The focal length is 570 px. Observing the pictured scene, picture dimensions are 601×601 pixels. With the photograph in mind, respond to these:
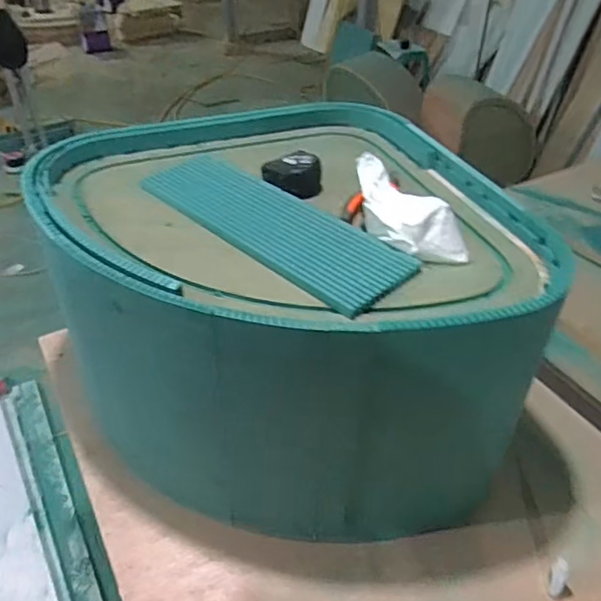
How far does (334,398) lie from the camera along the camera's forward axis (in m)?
0.61

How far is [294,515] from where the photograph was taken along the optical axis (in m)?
0.77

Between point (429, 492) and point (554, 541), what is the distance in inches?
8.14

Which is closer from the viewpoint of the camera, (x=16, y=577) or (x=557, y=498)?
(x=557, y=498)

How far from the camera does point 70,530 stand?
1.65 metres

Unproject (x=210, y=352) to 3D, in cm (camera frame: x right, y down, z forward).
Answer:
(-9.5, 5.5, 60.5)

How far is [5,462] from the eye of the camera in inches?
69.17

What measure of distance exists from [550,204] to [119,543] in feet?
4.55

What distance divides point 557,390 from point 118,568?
776 mm

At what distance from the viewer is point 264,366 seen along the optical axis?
1.960 ft

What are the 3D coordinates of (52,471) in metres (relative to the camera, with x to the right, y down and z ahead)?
(-0.779, 0.538, 1.800)

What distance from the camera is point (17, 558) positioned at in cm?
154.5

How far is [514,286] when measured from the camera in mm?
653

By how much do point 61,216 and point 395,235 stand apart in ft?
1.37

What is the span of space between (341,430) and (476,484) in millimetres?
267

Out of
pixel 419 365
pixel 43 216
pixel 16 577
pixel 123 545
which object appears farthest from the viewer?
pixel 16 577

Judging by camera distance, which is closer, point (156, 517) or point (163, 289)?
point (163, 289)

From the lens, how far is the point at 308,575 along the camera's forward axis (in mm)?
762

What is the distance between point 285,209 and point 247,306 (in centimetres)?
19.6

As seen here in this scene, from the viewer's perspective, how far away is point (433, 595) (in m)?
0.74

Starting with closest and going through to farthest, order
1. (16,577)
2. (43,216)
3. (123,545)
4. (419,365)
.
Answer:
(419,365), (43,216), (123,545), (16,577)

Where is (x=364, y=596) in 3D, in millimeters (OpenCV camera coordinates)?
(83, 382, 738)

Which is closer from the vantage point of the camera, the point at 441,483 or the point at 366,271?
the point at 366,271
